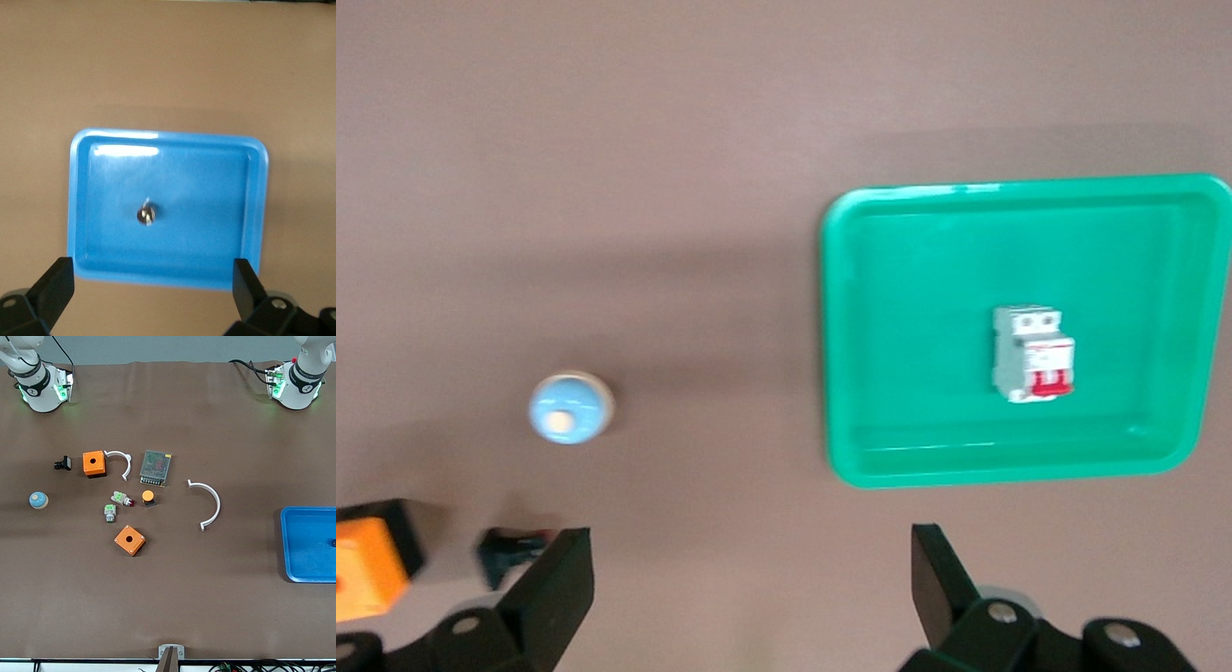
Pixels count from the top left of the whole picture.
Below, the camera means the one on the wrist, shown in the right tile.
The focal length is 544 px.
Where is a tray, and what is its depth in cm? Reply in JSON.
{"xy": [1006, 470], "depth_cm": 49.5}
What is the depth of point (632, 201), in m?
0.45
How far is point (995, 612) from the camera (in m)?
0.10
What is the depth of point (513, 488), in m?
0.52
